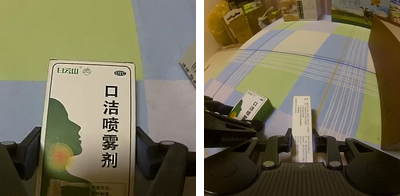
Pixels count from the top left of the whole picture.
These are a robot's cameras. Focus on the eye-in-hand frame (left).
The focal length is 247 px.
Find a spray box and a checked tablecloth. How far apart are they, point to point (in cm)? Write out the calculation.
Spray box: pixel (91, 127), depth ≈ 13.7 cm
Checked tablecloth: pixel (61, 2), depth ≈ 21.5 cm
Difference across the image ≈ 9.8 cm
Depth difference = 21.5 - 13.7 = 7.8 cm
Straight-line distance = √(difference across the image² + depth difference²) = √(9.8² + 7.8²) = 12.5 cm
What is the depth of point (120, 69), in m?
0.150
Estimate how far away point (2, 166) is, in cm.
8.0
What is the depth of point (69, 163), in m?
0.130
